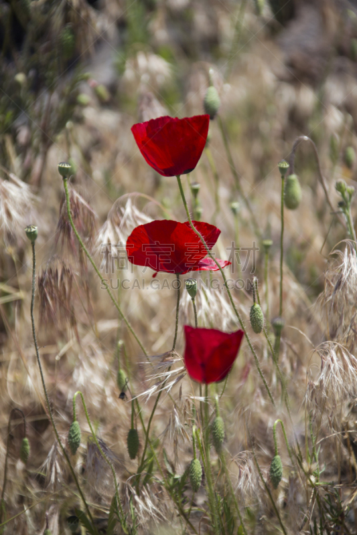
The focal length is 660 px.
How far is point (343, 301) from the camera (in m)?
0.405
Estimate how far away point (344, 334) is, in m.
0.412
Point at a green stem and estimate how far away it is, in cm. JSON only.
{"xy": [226, 287], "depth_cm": 35.6}
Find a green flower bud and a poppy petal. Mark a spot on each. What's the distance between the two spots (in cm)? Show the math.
Green flower bud: pixel (195, 475), depth ≈ 36.9 cm
Poppy petal: pixel (172, 142), depth ≈ 36.6 cm
Gap in the image plane ≈ 18.5 cm
Depth gap = 36.9 − 36.6 = 0.3 cm
Straight-line distance = √(gap in the image plane² + depth gap²) = √(18.5² + 0.3²) = 18.5 cm
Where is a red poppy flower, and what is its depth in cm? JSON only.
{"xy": [173, 246], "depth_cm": 37.4}
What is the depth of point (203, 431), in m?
0.402
